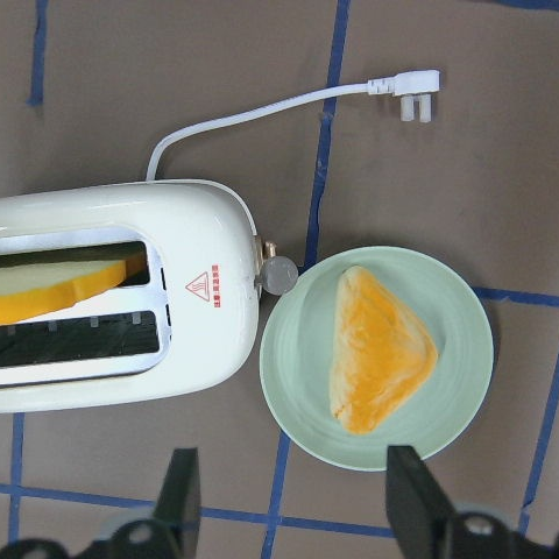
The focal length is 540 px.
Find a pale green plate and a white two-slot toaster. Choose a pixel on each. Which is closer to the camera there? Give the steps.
Pale green plate: at (297, 338), depth ≈ 48.0 cm
White two-slot toaster: at (172, 331), depth ≈ 32.1 cm
Compare the depths: 32.1 < 48.0
Closer: white two-slot toaster
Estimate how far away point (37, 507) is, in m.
0.516
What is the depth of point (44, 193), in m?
0.318
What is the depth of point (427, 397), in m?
0.487
